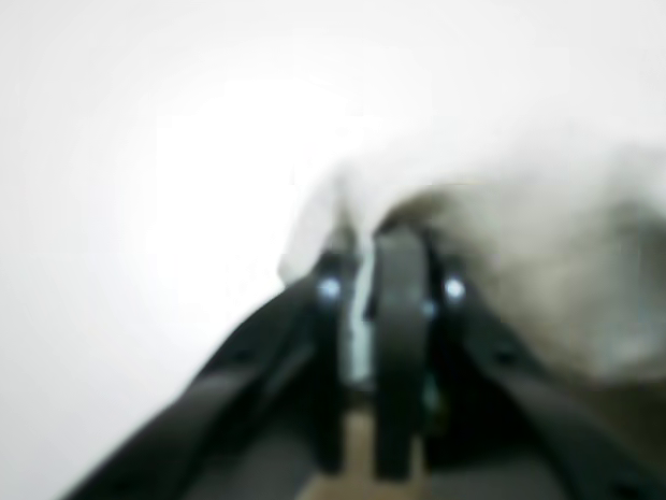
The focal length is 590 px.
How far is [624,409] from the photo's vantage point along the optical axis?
192 mm

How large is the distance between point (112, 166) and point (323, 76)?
0.091m

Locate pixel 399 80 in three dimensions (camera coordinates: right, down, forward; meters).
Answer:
(0.028, -0.071, 0.252)

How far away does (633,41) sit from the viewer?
28.0cm

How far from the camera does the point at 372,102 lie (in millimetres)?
246

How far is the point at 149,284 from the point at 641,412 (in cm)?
17.7

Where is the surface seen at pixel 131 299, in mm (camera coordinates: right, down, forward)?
(-68, 17, 204)

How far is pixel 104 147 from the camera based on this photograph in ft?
0.741

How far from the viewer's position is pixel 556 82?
26.2 centimetres

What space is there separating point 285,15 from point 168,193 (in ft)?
0.317

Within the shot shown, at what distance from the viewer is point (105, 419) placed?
187 mm

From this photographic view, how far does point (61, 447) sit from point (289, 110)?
147mm

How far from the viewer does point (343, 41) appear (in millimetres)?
258

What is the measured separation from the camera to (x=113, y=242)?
211mm

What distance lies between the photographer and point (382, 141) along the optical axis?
0.784 ft

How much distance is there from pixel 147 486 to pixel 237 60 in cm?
21.3

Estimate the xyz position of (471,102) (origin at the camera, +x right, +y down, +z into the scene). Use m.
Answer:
(0.059, -0.062, 0.252)

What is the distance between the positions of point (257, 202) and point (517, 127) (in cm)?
11.5
